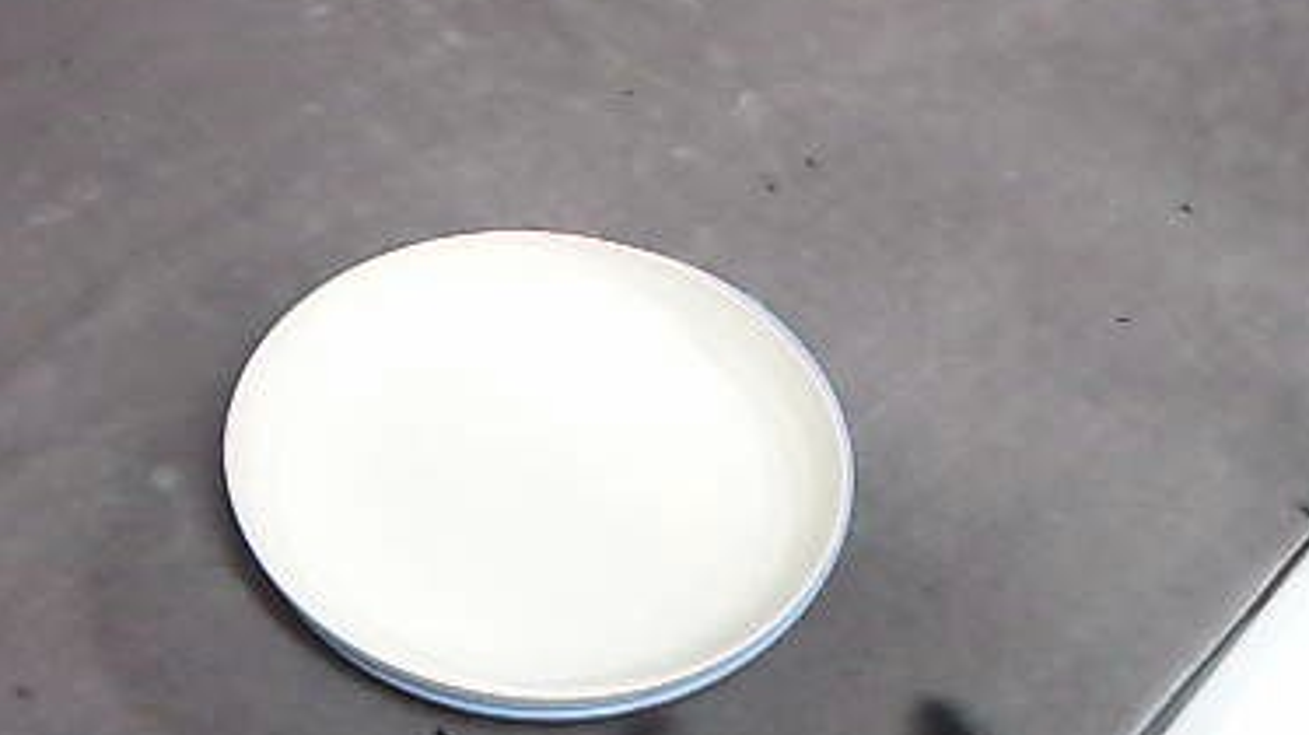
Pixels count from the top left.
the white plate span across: 20.7 centimetres
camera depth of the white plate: 54.7 centimetres
